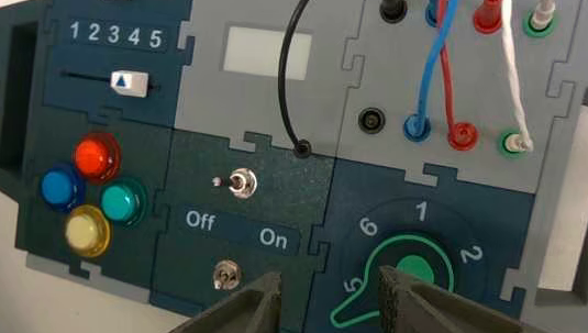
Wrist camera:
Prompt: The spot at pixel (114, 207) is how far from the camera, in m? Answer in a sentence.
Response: The distance from the camera to the spot at pixel (114, 207) is 0.284 metres.

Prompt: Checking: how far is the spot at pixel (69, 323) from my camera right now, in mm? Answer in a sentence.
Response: The estimated depth of the spot at pixel (69, 323) from the camera is 413 millimetres.

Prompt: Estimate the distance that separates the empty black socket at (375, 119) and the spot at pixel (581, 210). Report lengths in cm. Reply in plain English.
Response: Straight-line distance, the empty black socket at (375, 119) to the spot at pixel (581, 210): 14.6 centimetres.

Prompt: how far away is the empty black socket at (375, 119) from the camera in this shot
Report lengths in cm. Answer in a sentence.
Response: The depth of the empty black socket at (375, 119) is 24.3 centimetres.

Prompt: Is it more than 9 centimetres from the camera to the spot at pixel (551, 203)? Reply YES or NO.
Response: YES

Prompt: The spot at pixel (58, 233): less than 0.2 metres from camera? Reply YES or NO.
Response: NO

